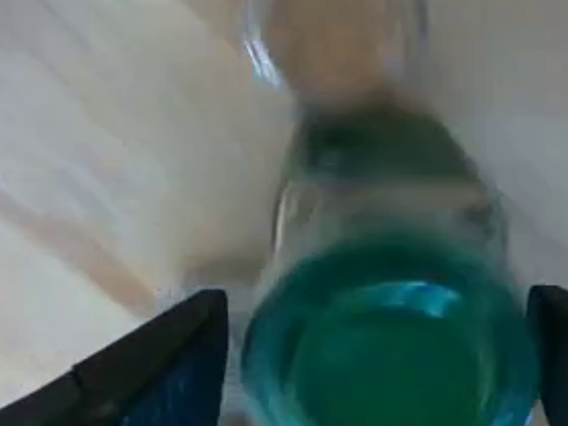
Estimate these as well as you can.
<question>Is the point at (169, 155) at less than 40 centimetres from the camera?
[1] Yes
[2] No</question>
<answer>1</answer>
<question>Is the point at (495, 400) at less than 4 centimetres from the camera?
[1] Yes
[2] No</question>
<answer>2</answer>
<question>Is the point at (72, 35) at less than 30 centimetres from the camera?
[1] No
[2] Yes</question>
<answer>2</answer>
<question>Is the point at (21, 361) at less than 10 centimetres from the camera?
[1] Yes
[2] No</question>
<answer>2</answer>
